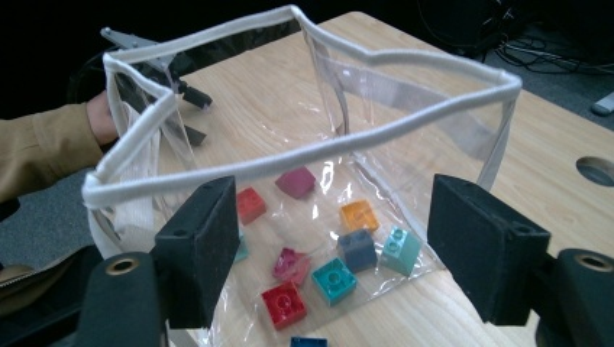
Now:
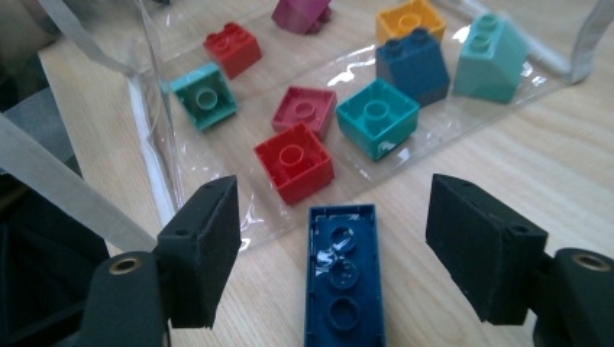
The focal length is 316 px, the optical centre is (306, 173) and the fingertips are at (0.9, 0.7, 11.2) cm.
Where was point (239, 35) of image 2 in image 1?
[254, 200]
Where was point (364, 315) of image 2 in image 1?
out of view
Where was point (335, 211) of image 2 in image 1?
[305, 340]
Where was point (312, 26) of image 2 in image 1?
[301, 195]
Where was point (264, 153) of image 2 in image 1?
[267, 299]
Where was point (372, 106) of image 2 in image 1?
[332, 274]
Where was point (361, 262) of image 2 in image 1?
out of view
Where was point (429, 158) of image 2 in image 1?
[361, 307]
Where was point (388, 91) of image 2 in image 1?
[342, 267]
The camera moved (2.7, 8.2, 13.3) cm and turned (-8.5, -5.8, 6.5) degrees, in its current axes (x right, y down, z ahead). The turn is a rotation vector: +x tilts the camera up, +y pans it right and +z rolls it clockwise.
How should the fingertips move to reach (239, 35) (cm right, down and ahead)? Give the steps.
In image 1: (254, 200)
Lens distortion: small
With the camera's turn undone = (254, 200) rotated by (8.5, 5.8, -6.5) degrees = (287, 157)
Disparity in y = 157 - 35 = 122 px
Pixels from centre = 157 - 173 = -16 px
Depth = (focal length * move down - pixels from centre * move ahead) / disparity = (316 * 8.2 - (-16) * 13.3) / 122 = (2591.2 - (-212.8)) / 122 = 2804 / 122 = 23.0 cm
Right of the camera ≈ -4.9 cm
Down from the camera ≈ -10.2 cm
From the fingertips = (right, down, depth) - fingertips = (-4.9, -10.2, 23.0) - (0.9, 0.7, 11.2) = (-5.8, -10.9, 11.8) cm
Between the fingers? no
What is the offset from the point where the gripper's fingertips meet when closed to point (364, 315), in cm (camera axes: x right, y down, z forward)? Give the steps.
In image 1: out of view, so can't triangulate
Depth ≈ 13.0 cm
Right of the camera = (x - centre x) * depth / focal length = (364 - 306) * 13.0 / 316 = 2.4 cm
Down from the camera = (y - centre y) * depth / focal length = (315 - 173) * 13.0 / 316 = 5.8 cm
From the fingertips = (right, down, depth) - fingertips = (2.4, 5.8, 13.0) - (0.9, 0.7, 11.2) = (1.5, 5.1, 1.8) cm
Between the fingers? no
